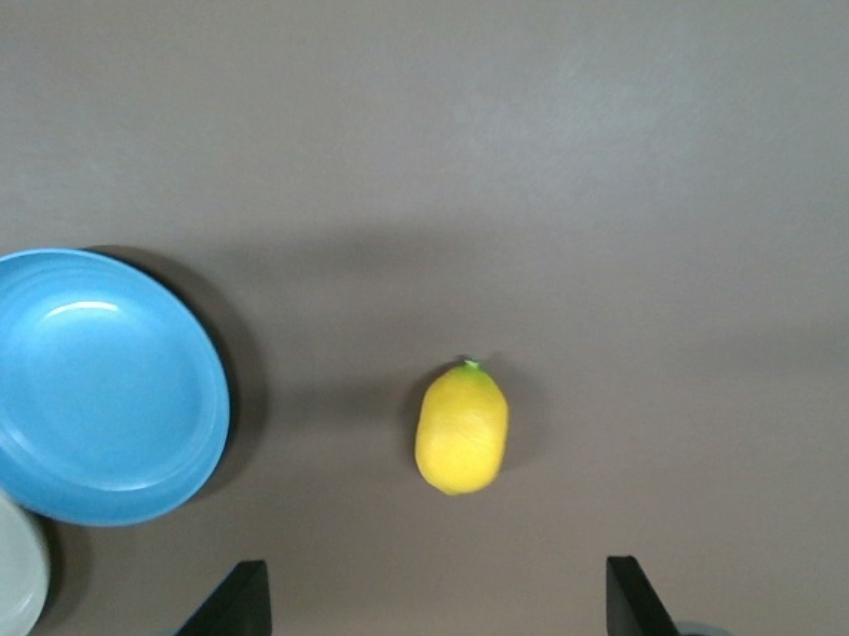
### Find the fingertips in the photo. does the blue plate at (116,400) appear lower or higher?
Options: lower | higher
higher

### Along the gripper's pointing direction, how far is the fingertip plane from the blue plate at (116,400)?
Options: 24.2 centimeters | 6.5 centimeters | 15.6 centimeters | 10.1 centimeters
24.2 centimeters

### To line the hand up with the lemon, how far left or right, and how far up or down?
Right: 0.5 centimeters, up: 0.3 centimeters.

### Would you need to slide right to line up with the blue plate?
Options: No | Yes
No

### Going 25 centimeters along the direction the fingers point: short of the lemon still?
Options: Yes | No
No

